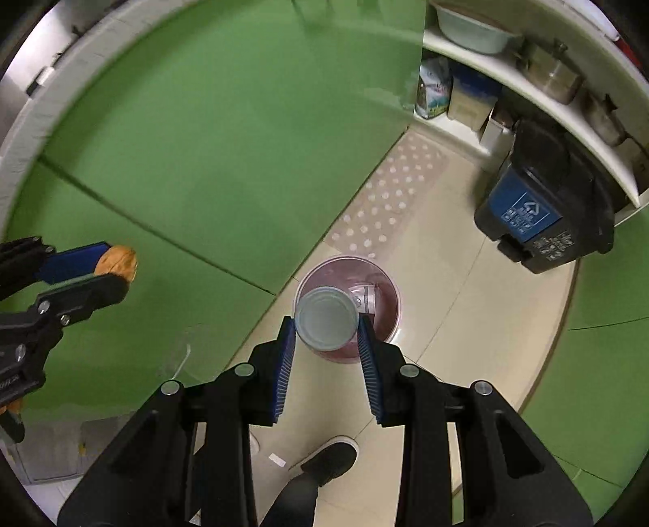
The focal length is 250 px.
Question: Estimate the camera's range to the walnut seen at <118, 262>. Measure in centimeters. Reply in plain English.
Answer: The z-distance from the camera to the walnut seen at <118, 262> is 9.7 cm.

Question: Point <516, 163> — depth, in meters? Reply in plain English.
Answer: Point <516, 163> sits 0.424 m from the camera.

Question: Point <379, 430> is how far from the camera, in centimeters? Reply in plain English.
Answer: The camera is separated from point <379, 430> by 62.4 cm.

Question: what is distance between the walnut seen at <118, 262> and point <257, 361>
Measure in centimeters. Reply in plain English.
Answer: Point <257, 361> lies at a distance from the walnut seen at <118, 262> of about 9.2 cm.

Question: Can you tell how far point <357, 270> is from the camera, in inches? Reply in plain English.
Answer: The camera is separated from point <357, 270> by 21.8 in.

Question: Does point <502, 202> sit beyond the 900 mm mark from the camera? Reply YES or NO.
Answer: NO

